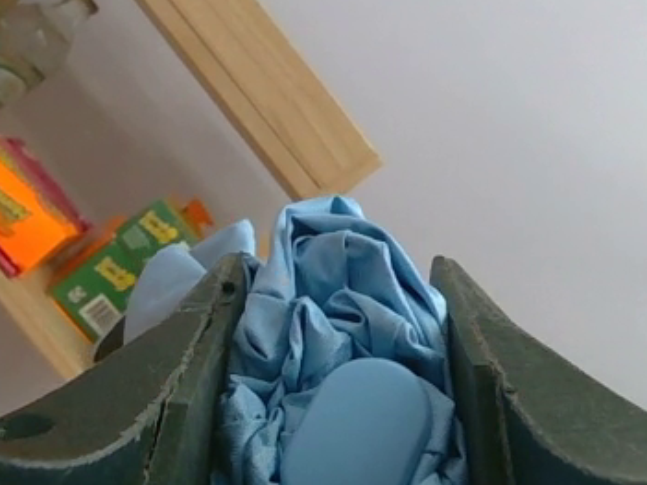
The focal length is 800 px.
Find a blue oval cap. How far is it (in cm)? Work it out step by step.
Location: (358, 443)
Edge pixels: (305, 419), (412, 477)
Apparent span = sqrt((412 - 305)**2 + (477 - 419)**2) = 122 px
True span ~ 1.5 cm
Distance = focal length * true span / apparent span = 800 * 1.5 / 122 = 9.8 cm
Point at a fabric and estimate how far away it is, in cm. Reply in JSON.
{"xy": [341, 301], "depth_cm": 11.7}
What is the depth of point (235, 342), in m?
0.11
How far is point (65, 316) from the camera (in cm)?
61.4
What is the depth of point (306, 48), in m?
0.85
